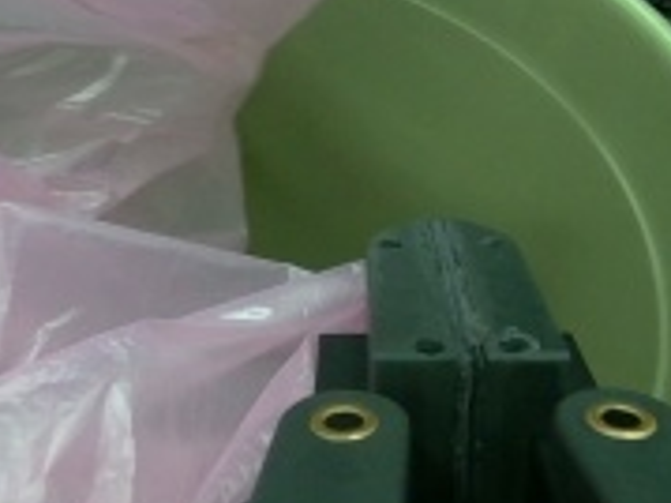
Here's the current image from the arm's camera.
Tell me which of point (x=103, y=121) and point (x=661, y=426) sits nearer to the lens. Answer: point (x=661, y=426)
Relative to the camera, is point (x=575, y=159) farther off than point (x=459, y=343)? Yes or no? Answer: Yes
From where this photo was taken, how far away is point (x=279, y=489), in mm? Just the number. Answer: 63
From the camera's point of view, which is nearer: point (x=380, y=497) or point (x=320, y=257)? Answer: point (x=380, y=497)
Let me check the distance from point (x=320, y=257) to point (x=380, y=497). I need it in mm. Just the number. Answer: 208
